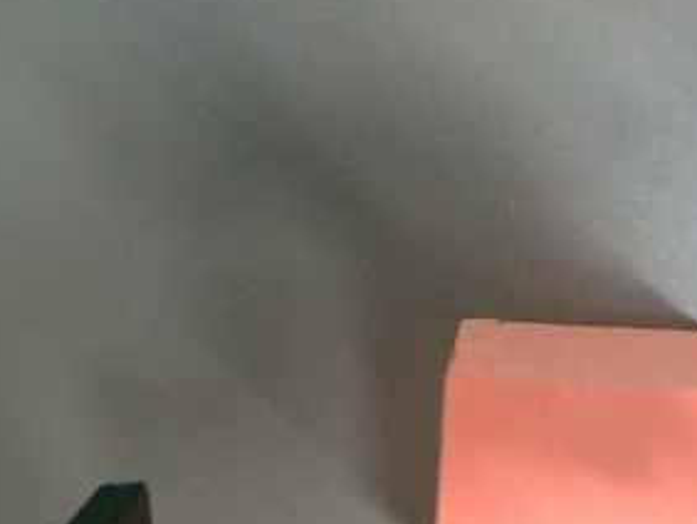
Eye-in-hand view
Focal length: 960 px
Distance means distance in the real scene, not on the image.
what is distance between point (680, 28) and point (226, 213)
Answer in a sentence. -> The distance from point (680, 28) to point (226, 213) is 121 mm.
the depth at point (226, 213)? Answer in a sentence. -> Point (226, 213) lies at roughly 245 mm from the camera.
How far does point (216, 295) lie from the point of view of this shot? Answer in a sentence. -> From the lens, point (216, 295) is about 248 mm away.
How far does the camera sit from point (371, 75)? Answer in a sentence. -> The scene depth at point (371, 75) is 234 mm.
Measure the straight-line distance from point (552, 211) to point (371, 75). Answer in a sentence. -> Measured in 3D, the distance from point (552, 211) to point (371, 75) is 55 mm.
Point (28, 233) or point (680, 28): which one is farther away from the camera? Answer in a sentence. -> Between point (28, 233) and point (680, 28), the more distant from the lens is point (28, 233).
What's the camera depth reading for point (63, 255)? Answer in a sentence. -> Point (63, 255) appears at a camera distance of 255 mm.
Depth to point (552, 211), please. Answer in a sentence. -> Looking through the camera, point (552, 211) is about 228 mm away.
